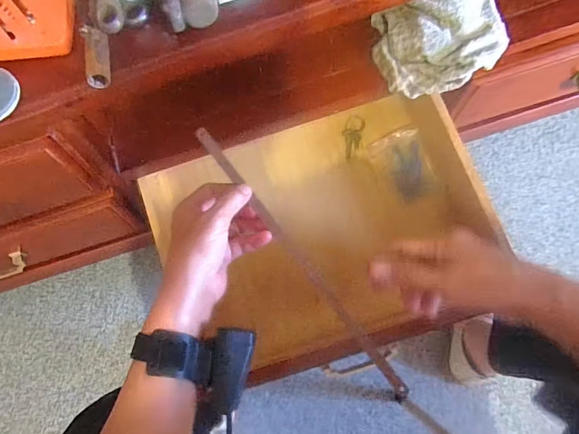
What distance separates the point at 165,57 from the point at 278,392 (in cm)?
62.5

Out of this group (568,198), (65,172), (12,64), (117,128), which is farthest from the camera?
(568,198)

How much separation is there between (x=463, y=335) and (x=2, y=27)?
77.2cm

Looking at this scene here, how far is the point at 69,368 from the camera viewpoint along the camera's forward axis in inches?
30.48

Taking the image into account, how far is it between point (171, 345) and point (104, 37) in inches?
10.60

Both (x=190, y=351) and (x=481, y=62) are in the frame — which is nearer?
(x=190, y=351)

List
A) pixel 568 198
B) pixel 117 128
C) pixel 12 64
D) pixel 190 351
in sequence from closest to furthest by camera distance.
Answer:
1. pixel 190 351
2. pixel 12 64
3. pixel 117 128
4. pixel 568 198

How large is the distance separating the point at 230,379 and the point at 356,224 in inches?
15.62

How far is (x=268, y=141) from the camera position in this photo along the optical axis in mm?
674

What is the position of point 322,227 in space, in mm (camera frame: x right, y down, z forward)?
(47, 19, 674)

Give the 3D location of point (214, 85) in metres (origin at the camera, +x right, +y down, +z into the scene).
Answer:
(-0.104, -0.172, 0.561)

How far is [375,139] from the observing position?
2.279ft

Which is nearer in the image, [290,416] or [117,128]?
[117,128]

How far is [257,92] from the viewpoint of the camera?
57.8cm

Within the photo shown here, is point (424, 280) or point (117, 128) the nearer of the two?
point (424, 280)

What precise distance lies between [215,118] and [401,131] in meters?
0.297

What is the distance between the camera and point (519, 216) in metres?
0.907

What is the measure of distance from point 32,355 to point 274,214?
60.0cm

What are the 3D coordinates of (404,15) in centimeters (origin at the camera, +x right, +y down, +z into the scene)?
(13.9, -25.3, 58.8)

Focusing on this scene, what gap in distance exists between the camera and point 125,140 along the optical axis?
20.97 inches

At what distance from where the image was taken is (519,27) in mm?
656

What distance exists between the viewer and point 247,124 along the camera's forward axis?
1.956 feet

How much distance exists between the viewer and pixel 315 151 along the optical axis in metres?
0.685
